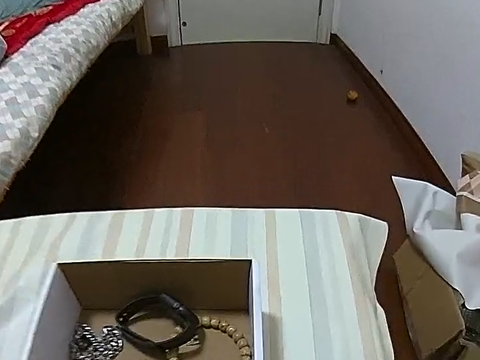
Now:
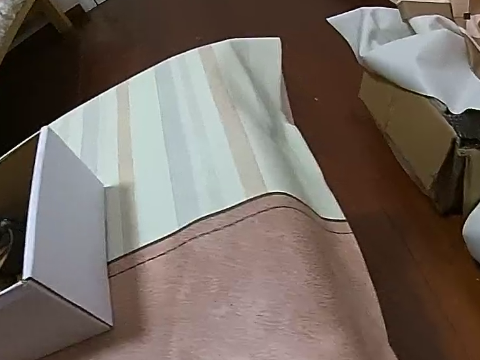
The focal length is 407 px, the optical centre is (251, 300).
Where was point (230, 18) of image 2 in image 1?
[299, 123]
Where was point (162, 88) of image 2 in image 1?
[306, 237]
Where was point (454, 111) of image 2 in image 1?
[468, 306]
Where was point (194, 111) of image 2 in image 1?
[333, 278]
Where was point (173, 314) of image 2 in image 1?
out of view
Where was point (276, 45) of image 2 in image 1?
[384, 231]
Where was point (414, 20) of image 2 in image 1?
[465, 215]
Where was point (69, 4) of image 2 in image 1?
[158, 31]
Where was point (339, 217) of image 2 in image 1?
out of view
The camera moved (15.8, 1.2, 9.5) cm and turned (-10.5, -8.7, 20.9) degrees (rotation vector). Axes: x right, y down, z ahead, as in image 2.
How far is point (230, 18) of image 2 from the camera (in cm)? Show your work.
Same point in image 1: (299, 123)
Lens distortion: too large to triangulate
Depth by eye: about 114.8 cm
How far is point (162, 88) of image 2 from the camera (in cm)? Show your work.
Same point in image 1: (306, 237)
Lens distortion: too large to triangulate
Depth by eye: about 31.0 cm
